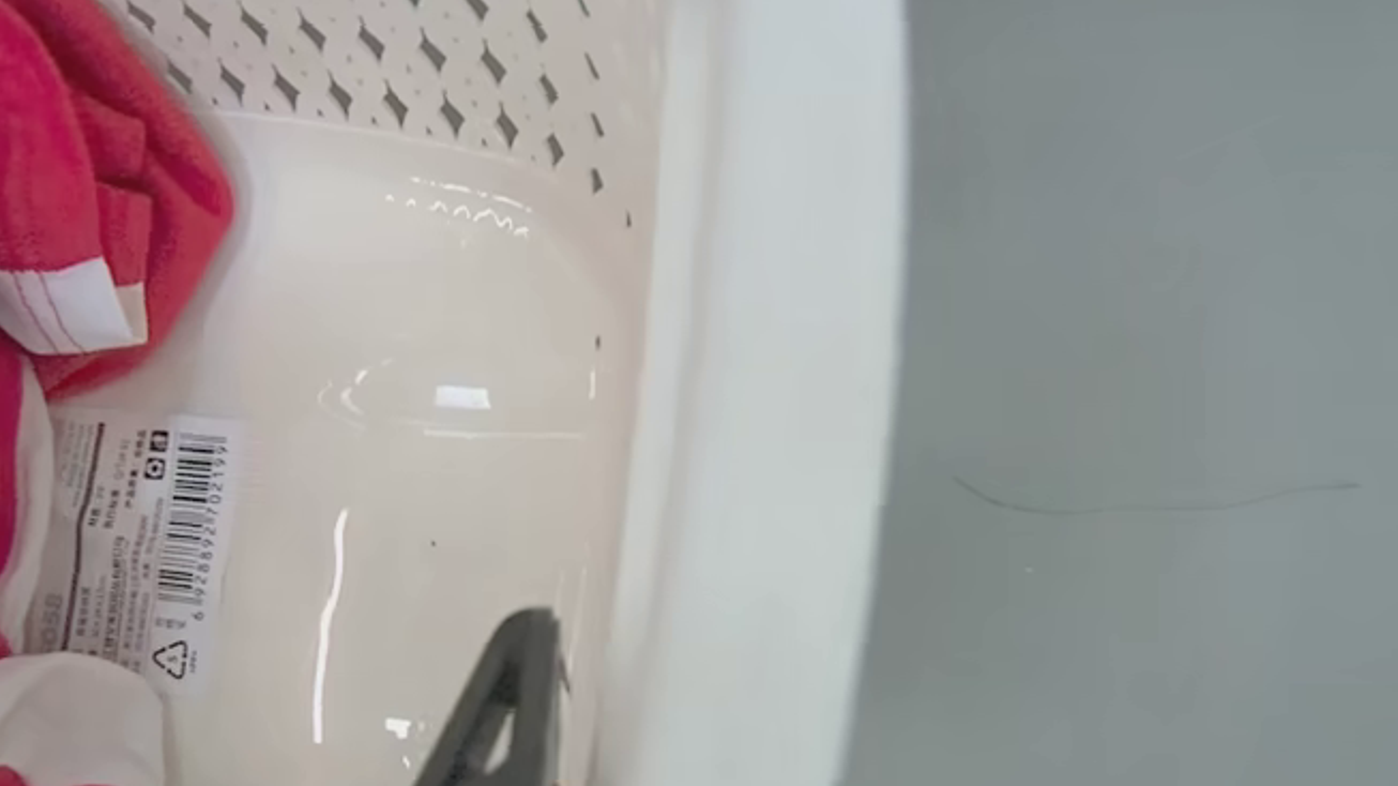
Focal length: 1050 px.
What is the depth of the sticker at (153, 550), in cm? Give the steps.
Physical span ≈ 3.2 cm
Edge pixels: (66, 538), (225, 561)
Span in the image = sqrt((225 - 66)^2 + (561 - 538)^2) = 161 px
Depth = focal length * physical span / span in the image = 1050 * 3.2 / 161 = 20.9 cm
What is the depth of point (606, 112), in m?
0.17
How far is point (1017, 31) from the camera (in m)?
0.20
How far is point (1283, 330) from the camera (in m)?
0.19
